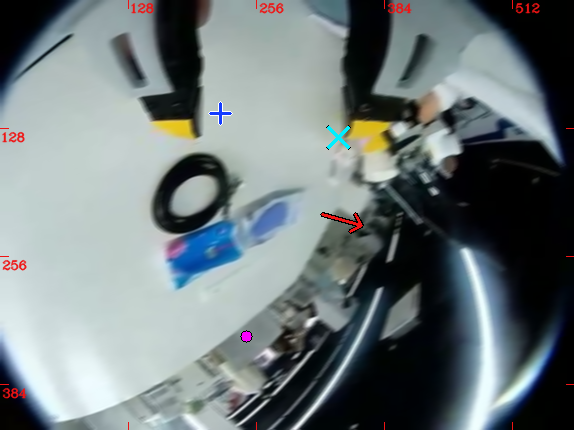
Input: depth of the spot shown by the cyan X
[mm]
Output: From the viewpoint of this photo, the spot shown by the cyan X is 468 mm away.
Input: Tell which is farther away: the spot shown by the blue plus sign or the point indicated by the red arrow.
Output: Of the spot shown by the blue plus sign and the point indicated by the red arrow, the one with the larger depth is the point indicated by the red arrow.
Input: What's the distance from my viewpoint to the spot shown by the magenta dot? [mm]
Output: The spot shown by the magenta dot has a depth from the camera of 1005 mm.
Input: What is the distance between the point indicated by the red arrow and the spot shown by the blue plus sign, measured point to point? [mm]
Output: The point indicated by the red arrow and the spot shown by the blue plus sign sit about 5616 mm from each other.
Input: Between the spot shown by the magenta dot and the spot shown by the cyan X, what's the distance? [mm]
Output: The real-world distance between the spot shown by the magenta dot and the spot shown by the cyan X is approximately 1145 mm.
